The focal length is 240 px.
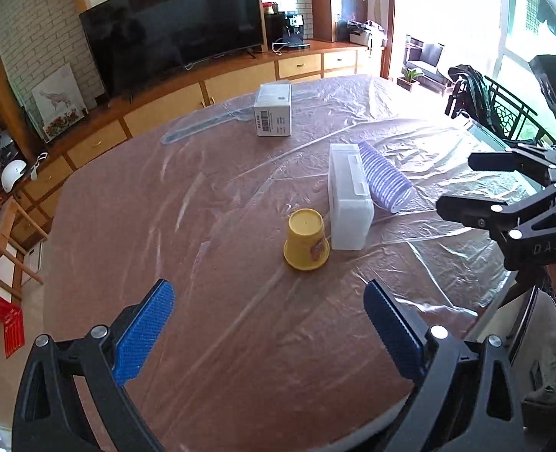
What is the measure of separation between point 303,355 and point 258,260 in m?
0.083

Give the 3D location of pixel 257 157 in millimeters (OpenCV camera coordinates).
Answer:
(-23, -79, 264)

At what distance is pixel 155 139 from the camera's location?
1.032 ft

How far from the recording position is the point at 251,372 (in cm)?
13.6

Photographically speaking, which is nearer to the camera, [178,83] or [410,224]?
[410,224]

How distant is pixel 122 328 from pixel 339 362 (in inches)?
5.26

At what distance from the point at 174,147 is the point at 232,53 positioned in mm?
1780

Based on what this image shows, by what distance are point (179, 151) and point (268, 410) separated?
1.001ft

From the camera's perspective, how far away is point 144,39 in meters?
0.974

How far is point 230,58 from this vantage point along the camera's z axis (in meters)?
1.478

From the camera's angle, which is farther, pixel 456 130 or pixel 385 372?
pixel 456 130

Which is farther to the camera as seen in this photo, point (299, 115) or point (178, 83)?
point (178, 83)

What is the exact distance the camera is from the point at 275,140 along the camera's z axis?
11.15 inches

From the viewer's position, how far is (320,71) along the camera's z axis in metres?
1.711

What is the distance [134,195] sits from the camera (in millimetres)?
243

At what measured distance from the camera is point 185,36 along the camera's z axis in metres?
1.121

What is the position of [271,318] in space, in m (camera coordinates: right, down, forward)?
(-0.004, 0.066, 0.159)
